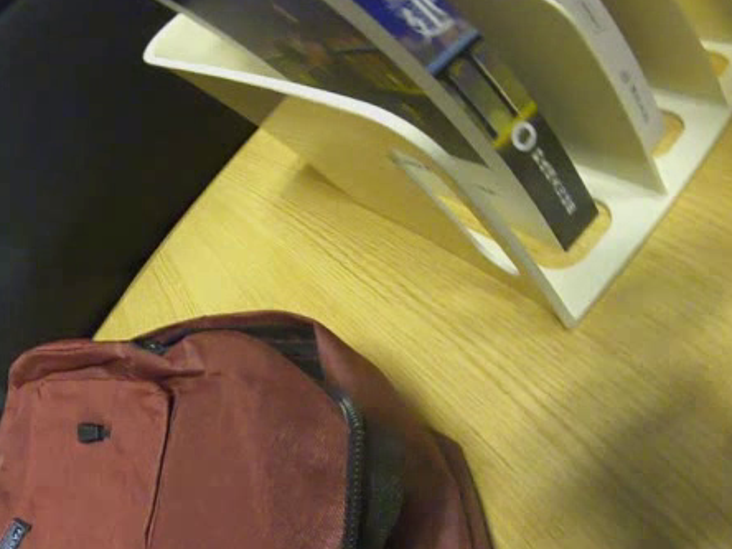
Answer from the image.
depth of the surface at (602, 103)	20.6 centimeters.
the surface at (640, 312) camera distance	22.4 centimeters.
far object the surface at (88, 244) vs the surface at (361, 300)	The surface at (88, 244).
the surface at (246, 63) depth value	33.1 centimeters.
